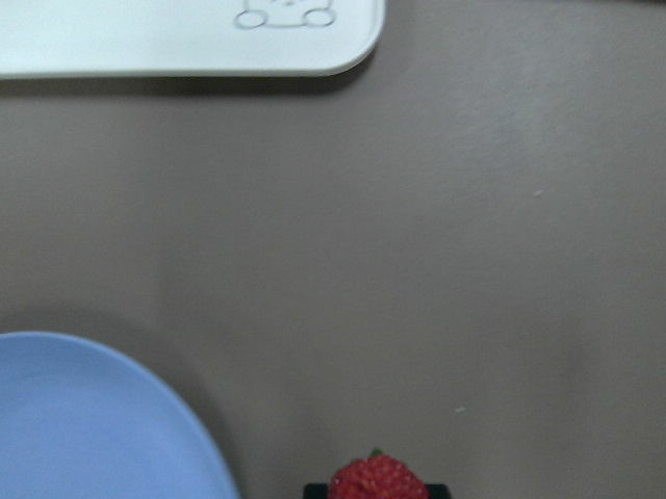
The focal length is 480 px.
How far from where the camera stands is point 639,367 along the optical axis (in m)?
0.223

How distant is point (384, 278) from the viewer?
0.245m

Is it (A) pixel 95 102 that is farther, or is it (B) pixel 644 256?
(A) pixel 95 102

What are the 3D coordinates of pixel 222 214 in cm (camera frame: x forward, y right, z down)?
(26.2, -6.1, -1.8)

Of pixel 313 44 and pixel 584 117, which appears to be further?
pixel 313 44

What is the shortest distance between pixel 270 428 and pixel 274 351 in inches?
1.46

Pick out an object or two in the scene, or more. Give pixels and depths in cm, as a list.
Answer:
- plate (95,417): 24.5 cm
- strawberry (377,481): 13.7 cm

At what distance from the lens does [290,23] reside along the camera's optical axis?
0.900 ft

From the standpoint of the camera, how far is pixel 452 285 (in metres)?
0.240

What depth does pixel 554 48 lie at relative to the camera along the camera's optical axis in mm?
256

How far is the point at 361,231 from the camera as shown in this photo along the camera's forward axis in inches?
9.88

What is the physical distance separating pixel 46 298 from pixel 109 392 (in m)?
0.068

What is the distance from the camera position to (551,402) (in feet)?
0.737

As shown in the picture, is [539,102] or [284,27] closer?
[539,102]

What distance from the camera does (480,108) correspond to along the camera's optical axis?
0.255 metres

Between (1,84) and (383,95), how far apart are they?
237 mm

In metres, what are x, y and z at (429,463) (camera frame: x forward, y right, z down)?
(0.226, 0.045, 0.101)

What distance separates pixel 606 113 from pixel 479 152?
0.221ft
